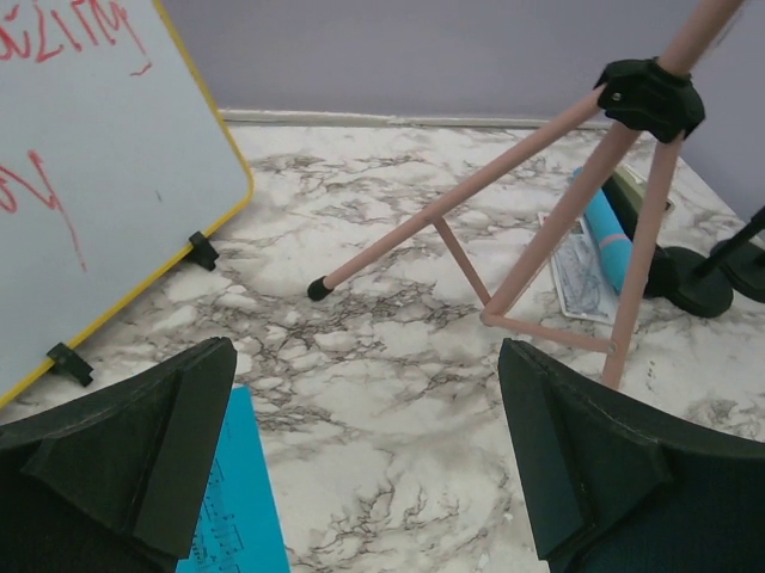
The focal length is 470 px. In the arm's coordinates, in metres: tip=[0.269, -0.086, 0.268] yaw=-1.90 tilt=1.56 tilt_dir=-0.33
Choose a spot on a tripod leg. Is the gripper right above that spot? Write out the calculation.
Tripod leg: pixel (577, 114)
Going straight down, the gripper lands at: (301, 533)
Error right in the image: about 0.127 m
Error up in the image: about 0.186 m
Image right, in the arm's axes = (cos(yaw), sin(yaw)) = (cos(-1.90), sin(-1.90)) = (-0.323, -0.946)
Image up, in the arm's axes = (-sin(yaw), cos(yaw)) = (0.946, -0.323)
Move = error right * image right + error up * image up = 0.127 * (-0.323, -0.946) + 0.186 * (0.946, -0.323) = (0.135, -0.180) m
Target = tip + move = (0.269, -0.086) + (0.135, -0.180) = (0.404, -0.266) m
Length of the move = sqrt(0.135^2 + (-0.180)^2) = 0.225 m
Lined up (within 0.02 m)? 0.225 >= 0.02, so no
